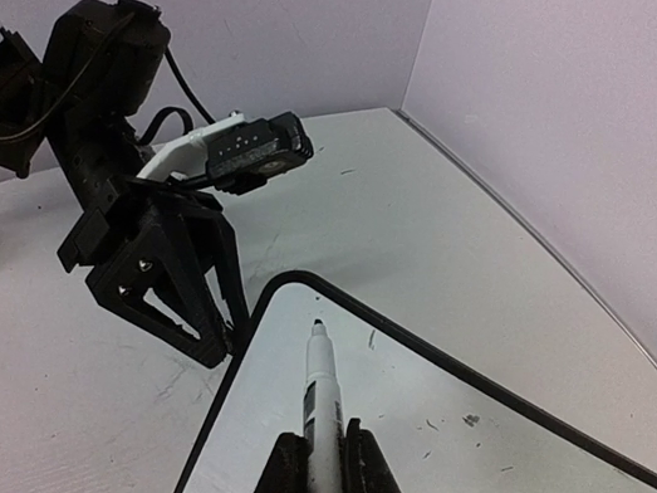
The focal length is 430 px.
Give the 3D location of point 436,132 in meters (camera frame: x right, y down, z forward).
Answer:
(0.199, -0.208, 0.760)

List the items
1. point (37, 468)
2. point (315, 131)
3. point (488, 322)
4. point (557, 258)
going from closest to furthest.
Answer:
point (37, 468) < point (488, 322) < point (557, 258) < point (315, 131)

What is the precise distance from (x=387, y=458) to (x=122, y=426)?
235 millimetres

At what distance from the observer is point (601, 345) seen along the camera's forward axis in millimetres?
454

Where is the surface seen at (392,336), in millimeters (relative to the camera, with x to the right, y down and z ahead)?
(28, 39, 183)

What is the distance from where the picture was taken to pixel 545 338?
0.450m

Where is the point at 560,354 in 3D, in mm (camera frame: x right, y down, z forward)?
(265, 124, 437)

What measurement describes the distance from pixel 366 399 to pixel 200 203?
146 millimetres

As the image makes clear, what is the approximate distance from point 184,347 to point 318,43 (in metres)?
0.554

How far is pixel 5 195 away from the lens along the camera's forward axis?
1.485ft

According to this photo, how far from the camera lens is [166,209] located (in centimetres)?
21.0

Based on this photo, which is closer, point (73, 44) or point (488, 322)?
point (73, 44)

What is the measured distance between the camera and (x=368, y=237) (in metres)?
0.518

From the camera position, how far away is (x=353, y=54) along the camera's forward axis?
2.214 ft

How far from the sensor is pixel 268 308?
8.00 inches

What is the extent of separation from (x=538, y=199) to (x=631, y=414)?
34.3 centimetres

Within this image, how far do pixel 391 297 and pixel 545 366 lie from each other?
0.191m

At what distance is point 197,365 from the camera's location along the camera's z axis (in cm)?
36.2

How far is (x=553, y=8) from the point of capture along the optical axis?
18.93 inches

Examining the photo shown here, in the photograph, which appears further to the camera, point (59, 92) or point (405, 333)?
point (59, 92)

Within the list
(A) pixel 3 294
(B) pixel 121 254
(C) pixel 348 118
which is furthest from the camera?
(C) pixel 348 118

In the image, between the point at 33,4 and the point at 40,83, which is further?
the point at 33,4
